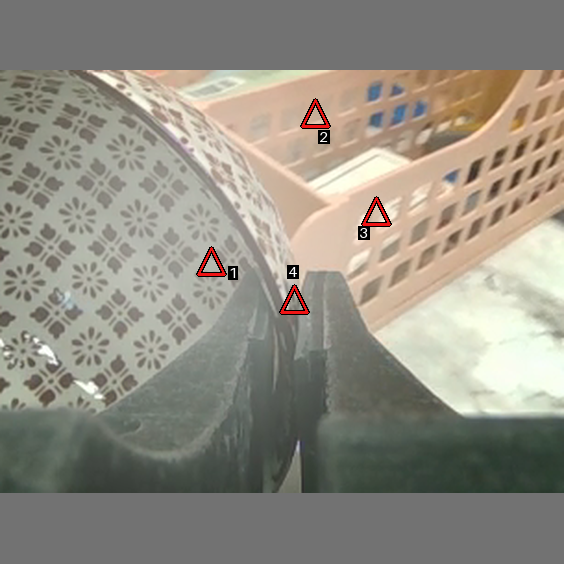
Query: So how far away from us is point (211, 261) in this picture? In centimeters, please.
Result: 15.9 cm.
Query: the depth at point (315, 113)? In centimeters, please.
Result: 35.3 cm.
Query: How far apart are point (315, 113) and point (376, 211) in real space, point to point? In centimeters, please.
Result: 9.5 cm.
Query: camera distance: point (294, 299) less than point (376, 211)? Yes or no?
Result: Yes.
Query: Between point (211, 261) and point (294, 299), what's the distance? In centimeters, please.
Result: 3.7 cm.
